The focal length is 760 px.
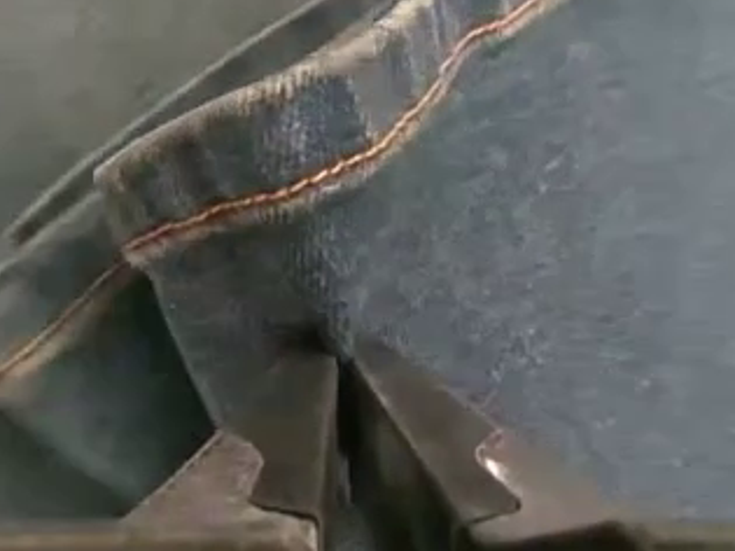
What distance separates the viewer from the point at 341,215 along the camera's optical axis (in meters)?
0.119

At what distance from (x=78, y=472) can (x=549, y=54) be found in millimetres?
118

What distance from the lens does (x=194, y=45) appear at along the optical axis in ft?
0.481

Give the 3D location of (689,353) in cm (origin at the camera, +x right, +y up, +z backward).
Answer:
(6.7, -1.6, -17.0)

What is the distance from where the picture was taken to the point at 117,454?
0.134 metres

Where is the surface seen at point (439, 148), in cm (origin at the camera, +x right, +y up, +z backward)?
(1.2, 2.2, -13.3)

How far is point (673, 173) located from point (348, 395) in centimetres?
10.4

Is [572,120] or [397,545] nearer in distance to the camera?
[397,545]

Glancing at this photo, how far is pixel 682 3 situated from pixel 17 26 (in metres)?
0.133

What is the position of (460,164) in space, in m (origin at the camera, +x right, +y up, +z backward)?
(0.016, 0.020, -0.137)

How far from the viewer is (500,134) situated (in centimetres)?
14.2

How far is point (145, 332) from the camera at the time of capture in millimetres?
132

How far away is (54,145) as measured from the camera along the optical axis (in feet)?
0.442

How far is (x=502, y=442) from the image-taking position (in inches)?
2.95

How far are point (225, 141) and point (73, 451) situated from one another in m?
0.064

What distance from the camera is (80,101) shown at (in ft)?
0.448

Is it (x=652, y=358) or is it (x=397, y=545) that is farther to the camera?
(x=652, y=358)

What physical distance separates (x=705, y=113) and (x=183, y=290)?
118 millimetres

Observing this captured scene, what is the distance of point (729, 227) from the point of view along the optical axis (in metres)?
0.173

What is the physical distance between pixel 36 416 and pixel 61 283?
2.4cm
